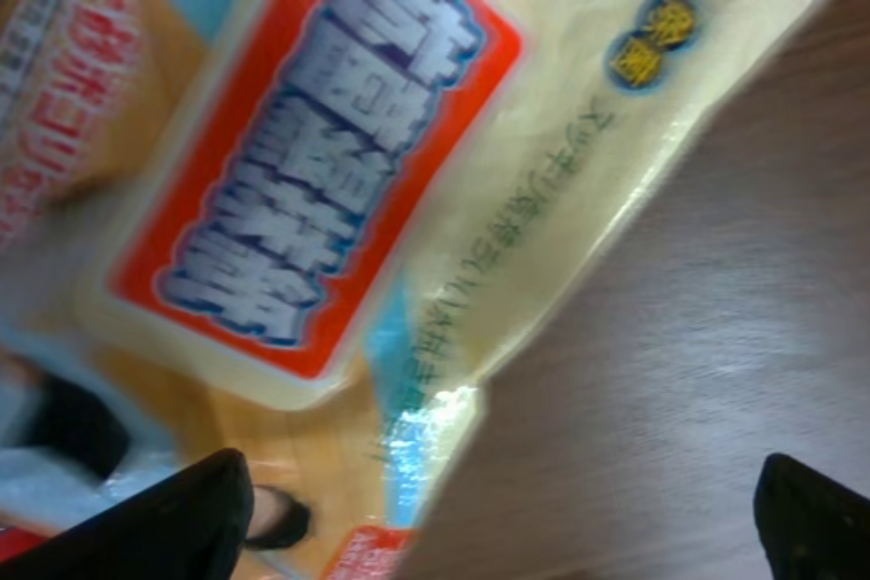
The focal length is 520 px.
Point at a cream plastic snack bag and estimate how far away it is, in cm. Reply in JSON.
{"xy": [421, 145], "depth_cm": 12.9}
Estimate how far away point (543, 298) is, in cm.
14.8
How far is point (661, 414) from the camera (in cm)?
16.8
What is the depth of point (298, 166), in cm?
12.5
